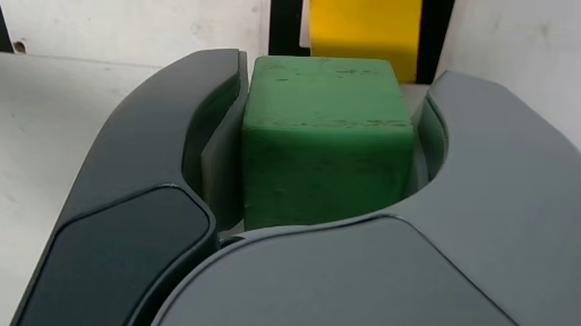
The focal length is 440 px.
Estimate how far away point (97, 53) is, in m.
0.285
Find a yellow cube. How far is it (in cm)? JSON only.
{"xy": [365, 13], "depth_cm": 16.1}
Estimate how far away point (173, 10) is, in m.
0.261
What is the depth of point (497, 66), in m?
0.246
